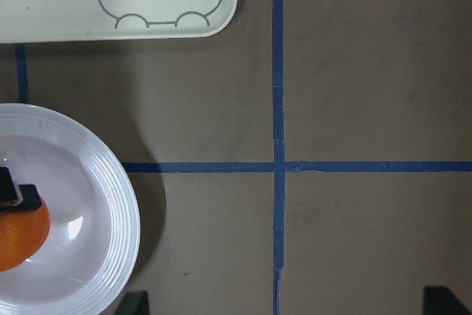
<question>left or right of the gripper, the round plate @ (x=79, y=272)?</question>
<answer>left</answer>
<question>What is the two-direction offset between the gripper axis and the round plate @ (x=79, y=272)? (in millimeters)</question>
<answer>left by 180, down by 105</answer>
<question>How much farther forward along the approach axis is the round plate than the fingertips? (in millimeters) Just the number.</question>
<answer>270</answer>
